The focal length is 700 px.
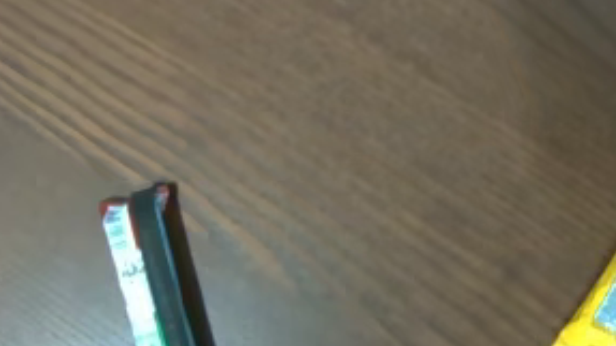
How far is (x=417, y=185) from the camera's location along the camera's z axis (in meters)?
0.390

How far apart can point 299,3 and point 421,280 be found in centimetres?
17.3

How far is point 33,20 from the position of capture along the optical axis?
0.421 m

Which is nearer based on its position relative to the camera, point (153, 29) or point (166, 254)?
point (166, 254)

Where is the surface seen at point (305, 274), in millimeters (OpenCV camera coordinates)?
(-1, 56, 386)

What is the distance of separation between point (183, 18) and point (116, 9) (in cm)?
3.9

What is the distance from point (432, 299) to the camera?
37.9cm

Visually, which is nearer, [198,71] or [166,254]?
[166,254]

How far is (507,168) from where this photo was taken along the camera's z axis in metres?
0.388

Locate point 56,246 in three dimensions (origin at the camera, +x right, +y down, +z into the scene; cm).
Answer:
(-14.1, 4.2, 39.9)

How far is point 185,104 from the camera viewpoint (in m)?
0.406

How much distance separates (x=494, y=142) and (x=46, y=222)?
257 millimetres

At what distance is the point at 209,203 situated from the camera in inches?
15.61

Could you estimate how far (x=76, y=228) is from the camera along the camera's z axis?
1.311 feet

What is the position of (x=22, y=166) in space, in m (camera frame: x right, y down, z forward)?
(-0.162, -0.003, 0.407)

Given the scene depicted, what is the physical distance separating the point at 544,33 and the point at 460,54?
0.163 ft

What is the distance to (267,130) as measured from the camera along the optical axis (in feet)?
1.314

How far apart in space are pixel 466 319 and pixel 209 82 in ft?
0.646

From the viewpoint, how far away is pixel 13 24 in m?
0.421

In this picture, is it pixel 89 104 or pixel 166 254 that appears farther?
pixel 89 104

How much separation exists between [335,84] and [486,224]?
0.116m
